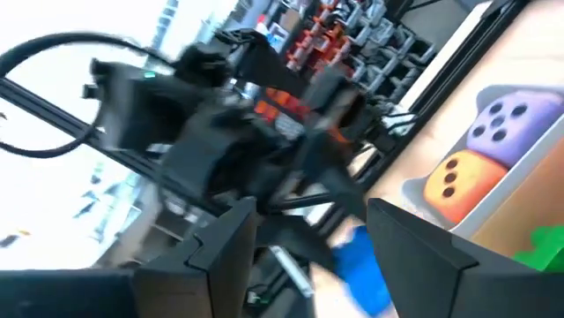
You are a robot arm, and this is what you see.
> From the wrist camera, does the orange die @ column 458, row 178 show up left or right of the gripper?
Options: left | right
right
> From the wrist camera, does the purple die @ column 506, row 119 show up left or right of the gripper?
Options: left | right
right
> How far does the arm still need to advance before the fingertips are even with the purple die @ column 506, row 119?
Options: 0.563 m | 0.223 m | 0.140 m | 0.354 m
0.223 m
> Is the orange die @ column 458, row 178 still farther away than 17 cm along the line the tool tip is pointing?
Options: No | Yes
Yes
